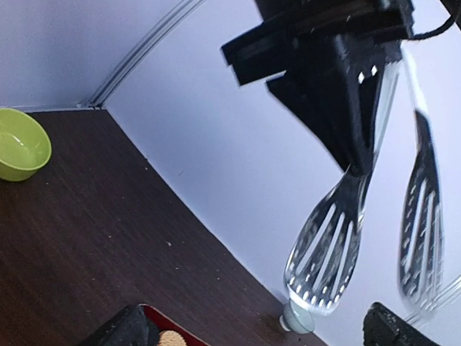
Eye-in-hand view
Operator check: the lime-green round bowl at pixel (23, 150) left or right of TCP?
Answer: Left.
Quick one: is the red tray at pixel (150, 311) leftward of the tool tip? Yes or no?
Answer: Yes.
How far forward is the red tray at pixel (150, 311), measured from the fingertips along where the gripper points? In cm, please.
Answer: Approximately 15.9cm.
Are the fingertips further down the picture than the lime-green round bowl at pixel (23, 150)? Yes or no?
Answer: Yes.
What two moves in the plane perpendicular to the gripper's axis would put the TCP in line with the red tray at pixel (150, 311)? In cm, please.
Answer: 14.0cm left, 20.9cm down.
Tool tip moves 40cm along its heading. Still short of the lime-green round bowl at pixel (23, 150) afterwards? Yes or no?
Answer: No.
